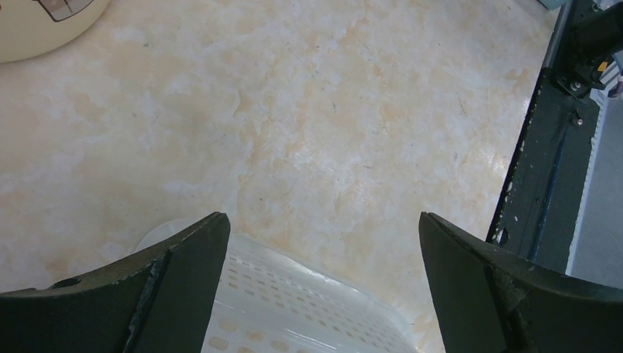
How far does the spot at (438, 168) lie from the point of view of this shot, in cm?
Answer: 37.1 centimeters
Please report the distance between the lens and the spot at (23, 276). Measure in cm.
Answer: 23.4 centimeters
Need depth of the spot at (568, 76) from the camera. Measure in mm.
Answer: 469 millimeters
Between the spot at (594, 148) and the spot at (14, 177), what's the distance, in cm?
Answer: 66.2 centimeters
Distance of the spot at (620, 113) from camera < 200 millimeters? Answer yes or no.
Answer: no
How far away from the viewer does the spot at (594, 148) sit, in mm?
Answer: 466 millimeters
